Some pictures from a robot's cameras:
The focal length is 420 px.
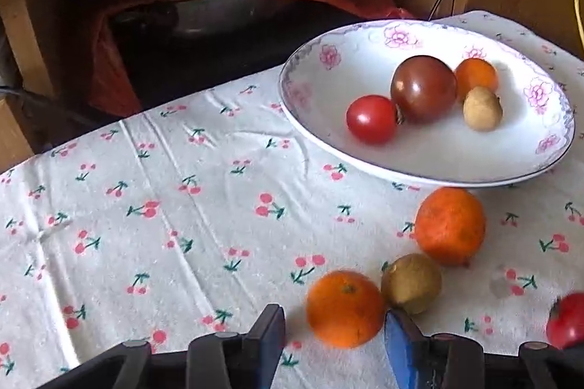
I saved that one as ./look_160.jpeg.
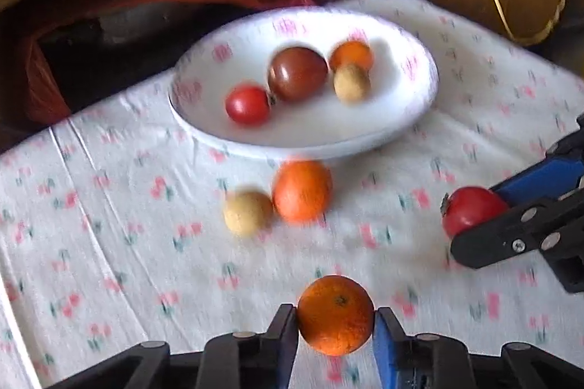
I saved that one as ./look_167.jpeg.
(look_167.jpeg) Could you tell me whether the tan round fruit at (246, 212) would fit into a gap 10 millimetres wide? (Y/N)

N

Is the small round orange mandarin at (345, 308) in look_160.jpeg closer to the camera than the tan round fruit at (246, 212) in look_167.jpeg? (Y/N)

Y

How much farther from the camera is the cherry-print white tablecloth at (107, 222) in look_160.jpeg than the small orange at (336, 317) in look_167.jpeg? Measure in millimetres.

54

